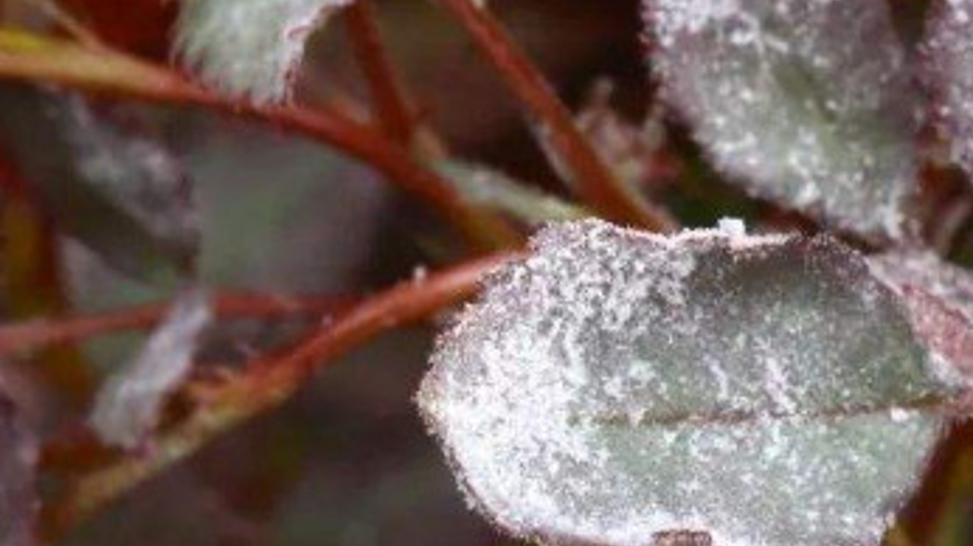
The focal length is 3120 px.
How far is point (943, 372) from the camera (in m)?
0.192
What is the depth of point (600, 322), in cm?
18.0
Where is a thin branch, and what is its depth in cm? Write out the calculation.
Location: (260, 389)
Opposite edges: (46, 519), (507, 254)
Size in the image = √((507 - 46)² + (519 - 254)²) = 532 px
Actual size ≈ 3.8 cm
Depth = focal length · actual size / size in the image = 3120 · 3.8 / 532 = 22.3 cm
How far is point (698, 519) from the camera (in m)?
0.178
